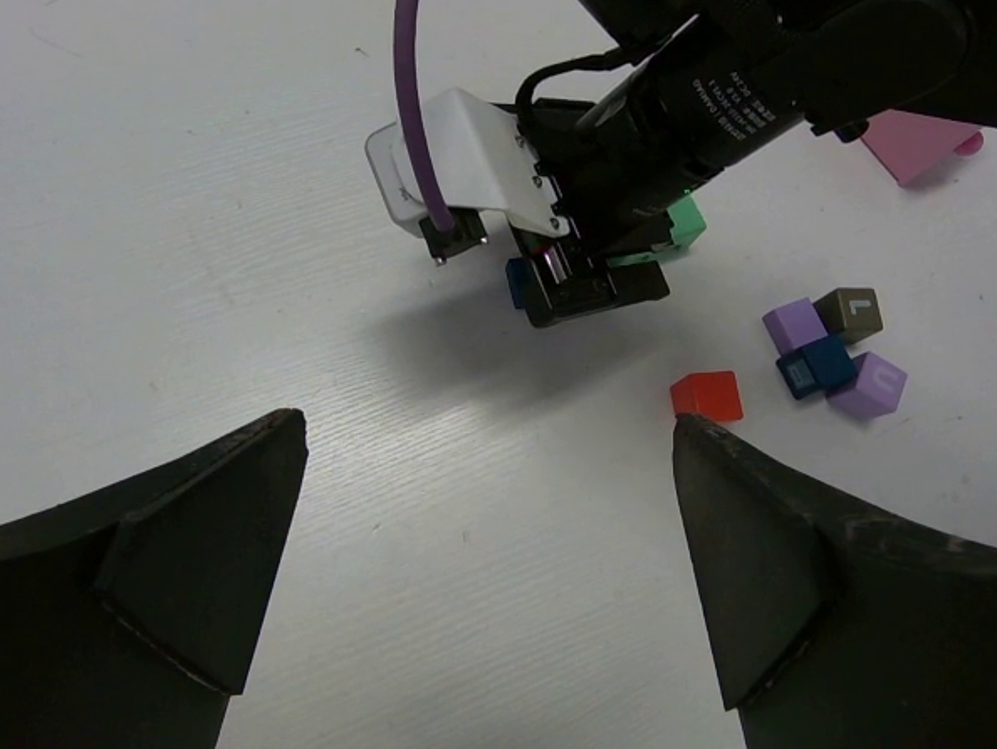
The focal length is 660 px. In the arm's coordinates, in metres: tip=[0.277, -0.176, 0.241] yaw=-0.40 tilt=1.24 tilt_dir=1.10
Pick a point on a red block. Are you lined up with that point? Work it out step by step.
Red block: pixel (707, 395)
Spot straight below the gripper: (415, 524)
Error right in the picture ≈ 0.163 m
Error up in the picture ≈ 0.073 m
Picture right, in the arm's axes = (cos(yaw), sin(yaw)) = (cos(-0.40), sin(-0.40)) = (0.921, -0.389)
Picture up, in the arm's axes = (-sin(yaw), cos(yaw)) = (0.389, 0.921)
Move = error right · picture right + error up · picture up = 0.163 · (0.921, -0.389) + 0.073 · (0.389, 0.921) = (0.179, 0.004) m
Goal = tip + move = (0.277, -0.176) + (0.179, 0.004) = (0.456, -0.172) m
Distance to move = √(0.179² + 0.004²) = 0.179 m
Lined up (within 0.02 m)? 0.179 ≥ 0.02, so no
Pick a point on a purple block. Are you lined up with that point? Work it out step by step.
Purple block: pixel (870, 397)
Spot straight below the gripper: (415, 524)
Error right in the picture ≈ 0.272 m
Error up in the picture ≈ 0.077 m
Picture right, in the arm's axes = (cos(yaw), sin(yaw)) = (cos(-0.40), sin(-0.40)) = (0.921, -0.389)
Picture up, in the arm's axes = (-sin(yaw), cos(yaw)) = (0.389, 0.921)
Move = error right · picture right + error up · picture up = 0.272 · (0.921, -0.389) + 0.077 · (0.389, 0.921) = (0.280, -0.035) m
Goal = tip + move = (0.277, -0.176) + (0.280, -0.035) = (0.557, -0.211) m
Distance to move = √(0.280² + (-0.035)²) = 0.282 m
Lined up (within 0.02 m)? 0.282 ≥ 0.02, so no
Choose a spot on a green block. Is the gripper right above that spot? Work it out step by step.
Green block: pixel (687, 220)
Spot straight below the gripper: (415, 524)
Error right in the picture ≈ 0.159 m
Error up in the picture ≈ 0.187 m
Picture right, in the arm's axes = (cos(yaw), sin(yaw)) = (cos(-0.40), sin(-0.40)) = (0.921, -0.389)
Picture up, in the arm's axes = (-sin(yaw), cos(yaw)) = (0.389, 0.921)
Move = error right · picture right + error up · picture up = 0.159 · (0.921, -0.389) + 0.187 · (0.389, 0.921) = (0.219, 0.110) m
Goal = tip + move = (0.277, -0.176) + (0.219, 0.110) = (0.496, -0.066) m
Distance to move = √(0.219² + 0.110²) = 0.245 m
Lined up (within 0.02 m)? 0.245 ≥ 0.02, so no
